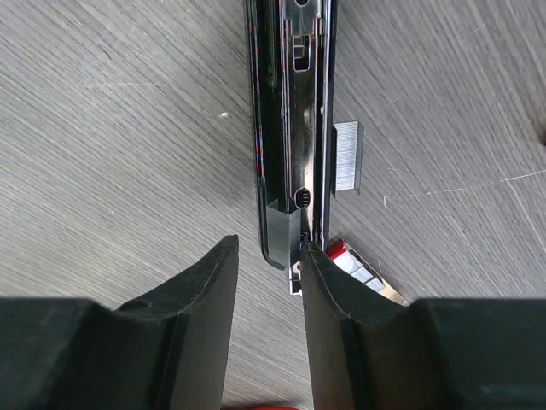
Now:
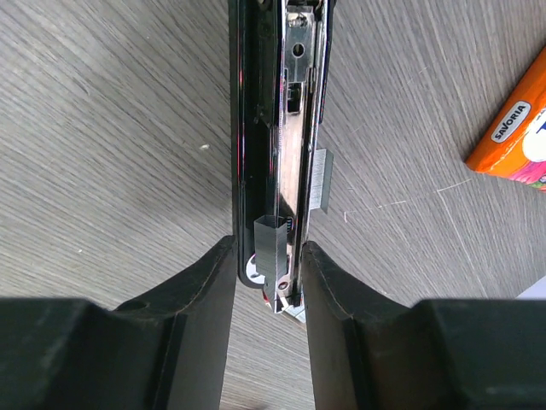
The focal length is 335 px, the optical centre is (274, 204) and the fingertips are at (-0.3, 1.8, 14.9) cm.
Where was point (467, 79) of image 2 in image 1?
[543, 37]
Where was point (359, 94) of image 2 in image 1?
[396, 58]
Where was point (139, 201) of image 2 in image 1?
[163, 167]
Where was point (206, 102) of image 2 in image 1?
[222, 68]
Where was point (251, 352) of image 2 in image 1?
[283, 339]
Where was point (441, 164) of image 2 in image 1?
[510, 146]
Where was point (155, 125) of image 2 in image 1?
[174, 91]
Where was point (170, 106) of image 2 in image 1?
[187, 71]
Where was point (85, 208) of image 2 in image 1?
[115, 172]
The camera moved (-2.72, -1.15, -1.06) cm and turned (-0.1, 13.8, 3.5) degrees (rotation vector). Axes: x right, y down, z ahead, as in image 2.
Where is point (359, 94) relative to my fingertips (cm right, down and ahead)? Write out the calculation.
In image 1: (396, 58)
Lens distortion: small
With the camera's turn undone = (396, 58) rotated by (0.1, -13.8, -3.5) degrees = (302, 60)
Shift in x = 302 - 359 = -57 px
Pixels from centre = 302 - 274 = 28 px
Depth = (focal length · move right - pixels from centre · move ahead) / shift = (335 · (-2.72) - 28 · (-1.06)) / (-57) = (-911.2 - (-29.68)) / (-57) = -881.52 / (-57) = 15.5 cm
Right of the camera = (x - centre x) · depth / focal length = (359 - 274) · 15.5 / 335 = 3.9 cm
Down from the camera = (y - centre y) · depth / focal length = (94 - 204) · 15.5 / 335 = -5.1 cm
Offset = (right, down, depth) - fingertips = (3.9, -5.1, 15.5) - (-0.3, 1.8, 14.9) = (4.2, -6.9, 0.6) cm
If I closed now, would that point be between the fingertips? no
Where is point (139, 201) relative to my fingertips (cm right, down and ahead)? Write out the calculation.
In image 1: (163, 167)
Lens distortion: small
With the camera's turn undone = (163, 167) rotated by (0.1, -13.8, -3.5) degrees = (61, 172)
Shift in x = 61 - 139 = -78 px
Pixels from centre = 61 - 274 = -213 px
Depth = (focal length · move right - pixels from centre · move ahead) / shift = (335 · (-2.72) - (-213) · (-1.06)) / (-78) = (-911.2 - 225.78) / (-78) = -1136.98 / (-78) = 14.6 cm
Right of the camera = (x - centre x) · depth / focal length = (139 - 274) · 14.6 / 335 = -5.9 cm
Down from the camera = (y - centre y) · depth / focal length = (201 - 204) · 14.6 / 335 = -0.1 cm
Offset = (right, down, depth) - fingertips = (-5.9, -0.1, 14.6) - (-0.3, 1.8, 14.9) = (-5.6, -1.9, -0.3) cm
If I closed now, would that point be between the fingertips? no
